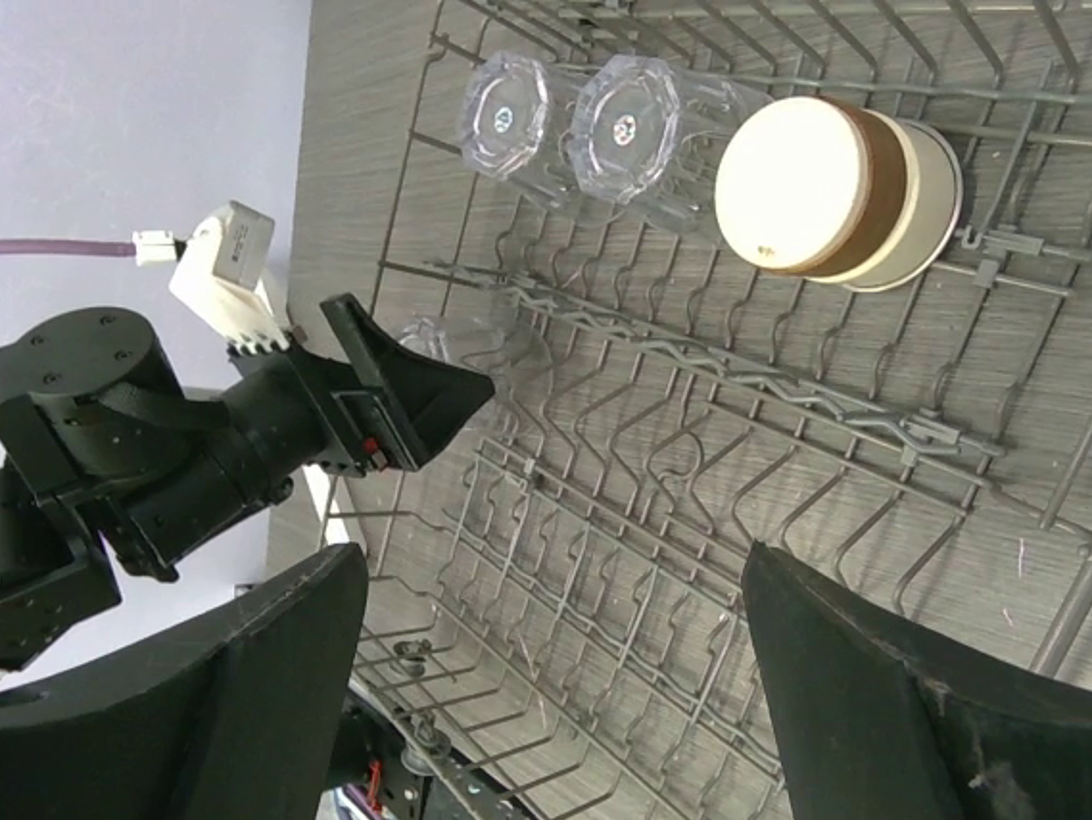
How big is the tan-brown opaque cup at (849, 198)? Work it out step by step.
Actual size: about 10.7 cm
Opposite edges: (720, 166), (953, 225)
Size in the image = sqrt((953 - 720)^2 + (225 - 166)^2) = 240 px
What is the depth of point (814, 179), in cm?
28.5
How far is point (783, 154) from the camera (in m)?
0.293
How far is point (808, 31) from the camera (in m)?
0.385
